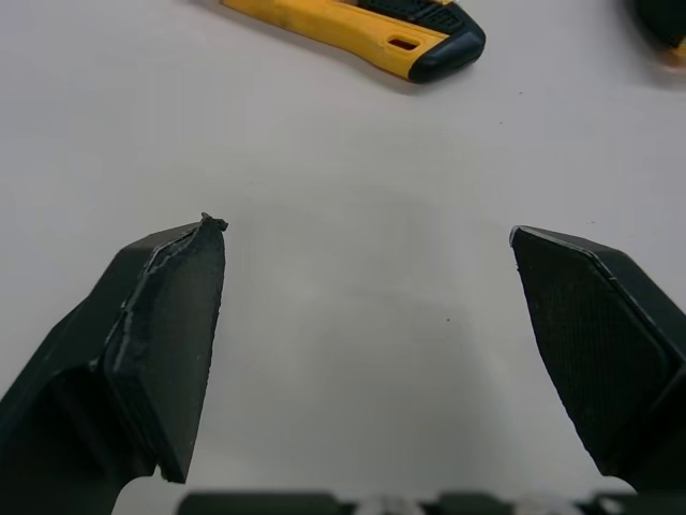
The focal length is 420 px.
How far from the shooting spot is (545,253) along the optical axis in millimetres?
85

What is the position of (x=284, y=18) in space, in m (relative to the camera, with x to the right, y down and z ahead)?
(-0.024, -0.098, 0.174)

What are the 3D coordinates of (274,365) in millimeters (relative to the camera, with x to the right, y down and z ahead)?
(-18, 29, 111)

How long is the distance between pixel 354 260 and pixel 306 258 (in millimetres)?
14

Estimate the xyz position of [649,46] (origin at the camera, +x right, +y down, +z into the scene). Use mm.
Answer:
(123, -84, 168)

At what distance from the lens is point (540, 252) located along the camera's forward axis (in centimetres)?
8.7

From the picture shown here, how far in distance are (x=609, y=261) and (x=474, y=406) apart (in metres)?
0.05

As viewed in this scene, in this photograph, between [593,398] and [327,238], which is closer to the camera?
[593,398]

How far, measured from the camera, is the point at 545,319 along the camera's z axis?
3.34 inches

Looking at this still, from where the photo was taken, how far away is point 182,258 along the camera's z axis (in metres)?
0.07

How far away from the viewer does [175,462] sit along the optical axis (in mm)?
64

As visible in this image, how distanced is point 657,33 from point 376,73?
0.12 meters

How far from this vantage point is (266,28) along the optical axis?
0.18m

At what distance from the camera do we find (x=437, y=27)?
15.7 cm

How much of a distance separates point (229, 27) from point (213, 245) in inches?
5.47

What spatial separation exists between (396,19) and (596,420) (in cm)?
15.1

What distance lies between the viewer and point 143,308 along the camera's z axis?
0.196ft

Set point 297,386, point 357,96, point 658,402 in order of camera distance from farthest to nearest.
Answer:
point 357,96, point 297,386, point 658,402

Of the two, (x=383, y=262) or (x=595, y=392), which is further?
(x=383, y=262)

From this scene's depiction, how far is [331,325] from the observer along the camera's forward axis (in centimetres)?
11.7

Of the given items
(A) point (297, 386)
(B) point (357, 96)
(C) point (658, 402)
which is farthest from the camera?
(B) point (357, 96)

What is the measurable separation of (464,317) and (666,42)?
14.9 centimetres

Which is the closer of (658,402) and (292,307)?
(658,402)
